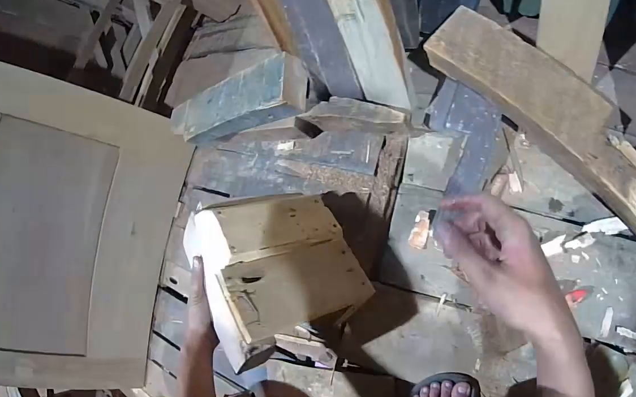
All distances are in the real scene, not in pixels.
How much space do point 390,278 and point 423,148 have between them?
0.799 feet

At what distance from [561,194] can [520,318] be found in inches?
14.22

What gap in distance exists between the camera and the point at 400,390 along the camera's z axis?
1.736 ft

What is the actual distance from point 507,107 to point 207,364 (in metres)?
0.599

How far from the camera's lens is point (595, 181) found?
39.0 cm

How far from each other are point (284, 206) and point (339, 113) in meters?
0.198

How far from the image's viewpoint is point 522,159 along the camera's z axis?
51.0cm

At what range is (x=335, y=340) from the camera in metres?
0.615

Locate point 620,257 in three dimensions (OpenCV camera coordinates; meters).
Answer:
(0.490, 0.078, 0.403)

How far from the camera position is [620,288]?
1.280 ft

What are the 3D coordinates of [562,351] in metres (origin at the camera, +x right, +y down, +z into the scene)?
(0.189, 0.114, 0.201)

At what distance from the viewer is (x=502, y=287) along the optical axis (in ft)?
0.768

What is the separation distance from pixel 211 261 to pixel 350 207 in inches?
11.47

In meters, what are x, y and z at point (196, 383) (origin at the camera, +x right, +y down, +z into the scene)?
(-0.184, 0.255, 0.428)

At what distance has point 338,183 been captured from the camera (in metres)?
0.674

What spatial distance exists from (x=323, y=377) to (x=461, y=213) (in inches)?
18.01

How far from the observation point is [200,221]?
19.77 inches

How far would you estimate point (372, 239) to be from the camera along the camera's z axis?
62.7cm
